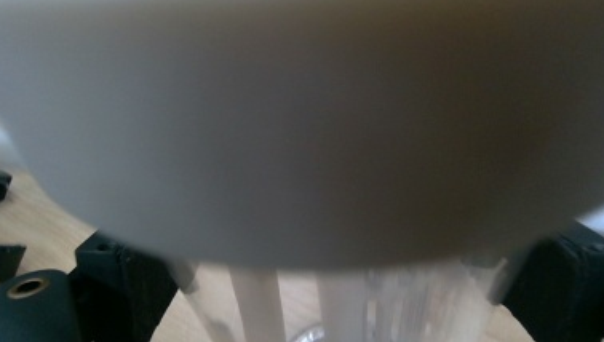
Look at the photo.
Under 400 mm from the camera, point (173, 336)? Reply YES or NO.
YES
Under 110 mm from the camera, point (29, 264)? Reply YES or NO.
NO
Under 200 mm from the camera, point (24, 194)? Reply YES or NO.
NO
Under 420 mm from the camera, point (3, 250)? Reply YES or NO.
YES
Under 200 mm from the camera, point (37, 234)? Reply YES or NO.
NO
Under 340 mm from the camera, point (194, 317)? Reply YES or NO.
YES
